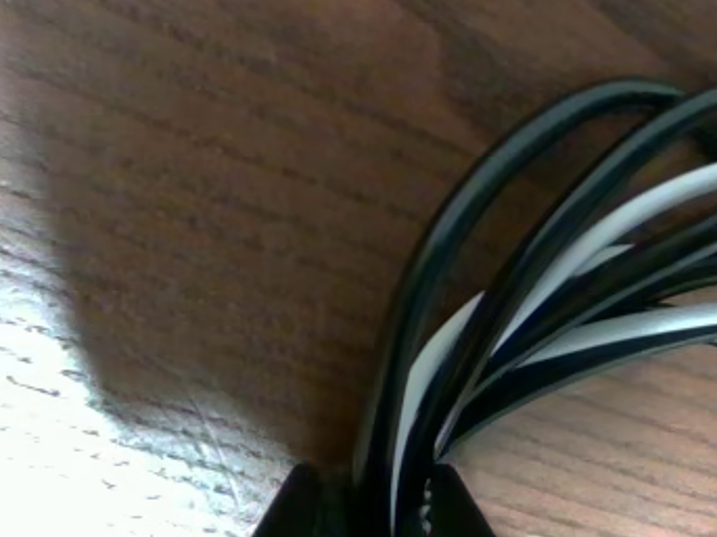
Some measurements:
the surface at <686, 237> depth (from camera) ... 9 centimeters
distance from camera to the surface at <97, 170> ... 8 centimeters
camera range to the surface at <1, 113> ... 8 centimeters
depth to the surface at <446, 289> ... 9 centimeters
depth at the surface at <180, 49> ... 8 centimeters
the surface at <590, 517> observed depth ... 11 centimeters
